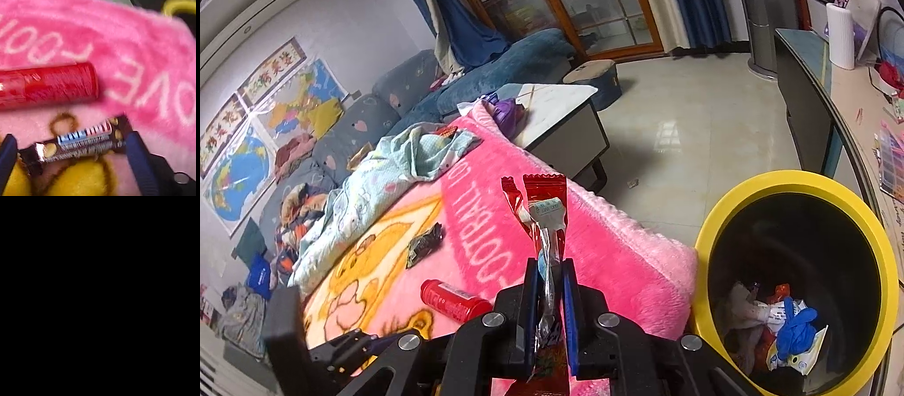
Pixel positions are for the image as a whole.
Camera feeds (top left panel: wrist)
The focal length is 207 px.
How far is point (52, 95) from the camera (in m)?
0.145
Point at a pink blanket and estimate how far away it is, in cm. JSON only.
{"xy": [36, 26], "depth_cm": 22.5}
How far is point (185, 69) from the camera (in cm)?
19.3
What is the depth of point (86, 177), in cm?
13.0
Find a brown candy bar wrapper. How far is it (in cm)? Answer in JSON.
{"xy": [79, 143], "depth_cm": 13.4}
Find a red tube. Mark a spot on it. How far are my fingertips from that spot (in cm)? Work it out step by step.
Where the fingertips would meet: pixel (68, 142), depth ≈ 13.1 cm
Red tube: pixel (32, 86), depth ≈ 14.2 cm
Forward = object depth - fingertip depth = 14.2 - 13.1 = 1.1 cm
Right of the fingertips ≈ -2.6 cm
Down from the fingertips ≈ -3.6 cm
Straight-line distance = sqrt(forward^2 + right^2 + down^2) = sqrt(1.1^2 + (-2.6)^2 + (-3.6)^2) = 4.6 cm
